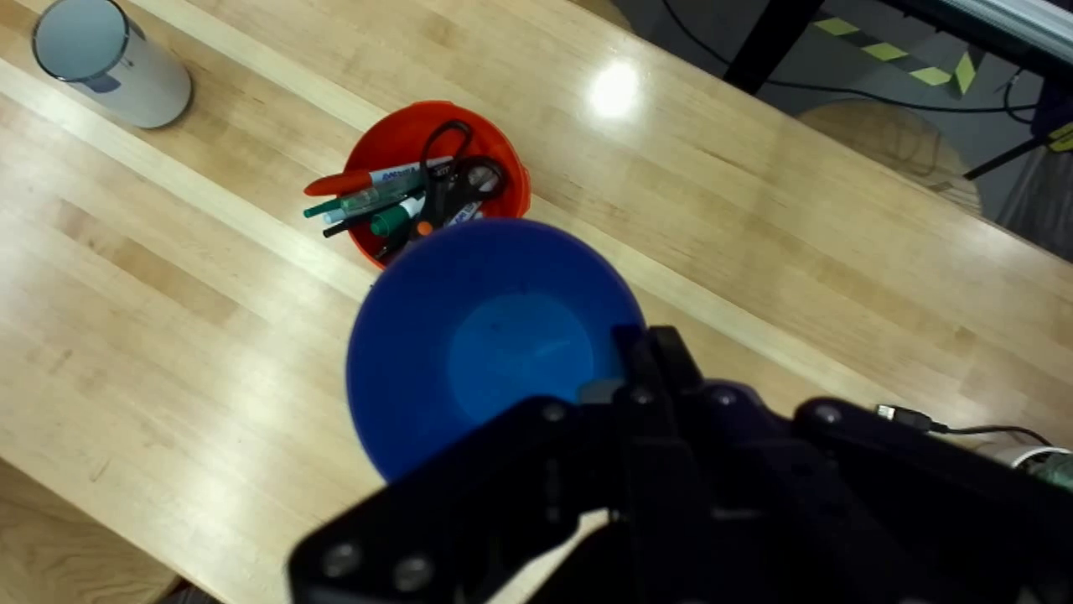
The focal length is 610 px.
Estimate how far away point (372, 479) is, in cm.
50.7
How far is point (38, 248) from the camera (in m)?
0.542
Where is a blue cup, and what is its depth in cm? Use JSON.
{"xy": [437, 327], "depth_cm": 19.1}
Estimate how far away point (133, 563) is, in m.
0.802
